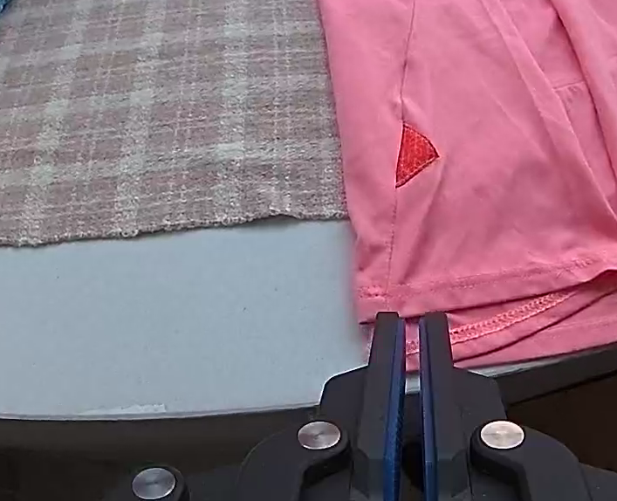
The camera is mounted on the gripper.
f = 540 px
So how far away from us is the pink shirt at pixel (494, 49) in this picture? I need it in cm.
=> Approximately 28.8 cm
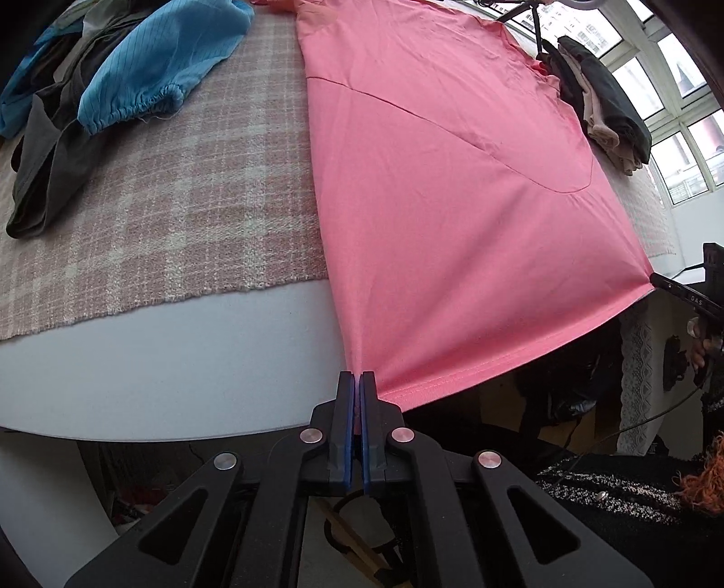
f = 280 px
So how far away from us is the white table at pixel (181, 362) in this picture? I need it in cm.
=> Approximately 14.4 cm
